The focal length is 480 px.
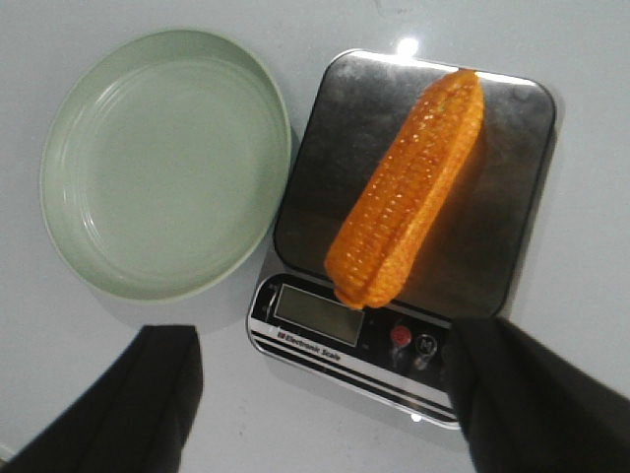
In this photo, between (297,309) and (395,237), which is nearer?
(395,237)

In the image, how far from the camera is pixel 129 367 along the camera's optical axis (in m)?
0.094

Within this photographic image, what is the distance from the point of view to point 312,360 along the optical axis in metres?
0.292

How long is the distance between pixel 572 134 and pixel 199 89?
0.255 metres

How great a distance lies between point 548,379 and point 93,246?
0.340 m

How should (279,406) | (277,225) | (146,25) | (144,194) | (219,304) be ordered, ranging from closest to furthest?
(277,225), (279,406), (219,304), (144,194), (146,25)

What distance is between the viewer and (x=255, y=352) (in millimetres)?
327

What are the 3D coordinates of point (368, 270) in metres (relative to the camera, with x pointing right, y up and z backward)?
(0.028, -0.022, -0.237)

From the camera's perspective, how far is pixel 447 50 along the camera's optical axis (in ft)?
1.064

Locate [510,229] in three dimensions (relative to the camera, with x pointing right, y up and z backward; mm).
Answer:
(106, -2, -261)

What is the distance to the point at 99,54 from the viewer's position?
406 millimetres

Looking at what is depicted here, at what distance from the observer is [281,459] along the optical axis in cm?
31.1

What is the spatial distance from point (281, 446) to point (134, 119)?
25.9 centimetres

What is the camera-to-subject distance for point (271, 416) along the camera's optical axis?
31.7cm

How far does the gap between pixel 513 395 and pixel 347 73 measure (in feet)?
0.812

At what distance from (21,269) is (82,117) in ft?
0.428

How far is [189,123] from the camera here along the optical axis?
362 millimetres

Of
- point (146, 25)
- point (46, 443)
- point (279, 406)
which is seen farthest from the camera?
point (146, 25)

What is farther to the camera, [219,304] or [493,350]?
[219,304]

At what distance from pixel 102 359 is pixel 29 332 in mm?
71

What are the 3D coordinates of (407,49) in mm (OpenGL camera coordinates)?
(65, 119, -332)

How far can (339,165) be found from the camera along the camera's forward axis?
0.959 ft
